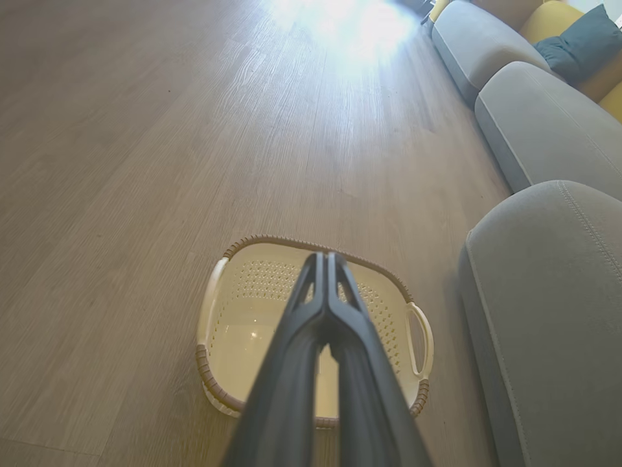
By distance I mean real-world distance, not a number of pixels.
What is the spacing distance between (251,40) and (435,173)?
85.6 centimetres

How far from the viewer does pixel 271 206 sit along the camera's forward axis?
72.2cm

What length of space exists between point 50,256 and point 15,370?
17.2 cm

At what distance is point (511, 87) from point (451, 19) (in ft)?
3.487

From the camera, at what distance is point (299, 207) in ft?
2.449

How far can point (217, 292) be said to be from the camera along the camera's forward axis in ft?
1.333

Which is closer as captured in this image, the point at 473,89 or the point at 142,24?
the point at 142,24

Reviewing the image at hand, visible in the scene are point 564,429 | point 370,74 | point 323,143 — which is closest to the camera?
point 564,429

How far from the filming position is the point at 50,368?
0.420 metres

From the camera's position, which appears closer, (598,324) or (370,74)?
(598,324)

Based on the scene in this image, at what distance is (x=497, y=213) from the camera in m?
0.641

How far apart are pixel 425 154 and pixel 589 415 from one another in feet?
3.071

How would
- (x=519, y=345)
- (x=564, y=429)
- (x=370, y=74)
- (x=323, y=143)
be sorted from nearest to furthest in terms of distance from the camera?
(x=564, y=429)
(x=519, y=345)
(x=323, y=143)
(x=370, y=74)

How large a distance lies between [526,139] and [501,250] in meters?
0.802

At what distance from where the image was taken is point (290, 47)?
128.8 centimetres

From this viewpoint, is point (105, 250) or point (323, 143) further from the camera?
point (323, 143)

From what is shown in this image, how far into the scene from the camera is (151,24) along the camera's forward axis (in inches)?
40.27

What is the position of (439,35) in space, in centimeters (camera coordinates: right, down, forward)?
(89.2, -138.4, 209.3)

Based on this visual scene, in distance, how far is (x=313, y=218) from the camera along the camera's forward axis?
74.1 centimetres

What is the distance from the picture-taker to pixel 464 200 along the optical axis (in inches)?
41.63

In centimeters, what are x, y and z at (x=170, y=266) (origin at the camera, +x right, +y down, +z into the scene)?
(-23.9, 5.7, 55.8)

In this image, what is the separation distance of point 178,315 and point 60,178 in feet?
1.149

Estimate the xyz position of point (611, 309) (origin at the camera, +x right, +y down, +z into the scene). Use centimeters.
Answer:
(40.8, 10.5, 39.2)
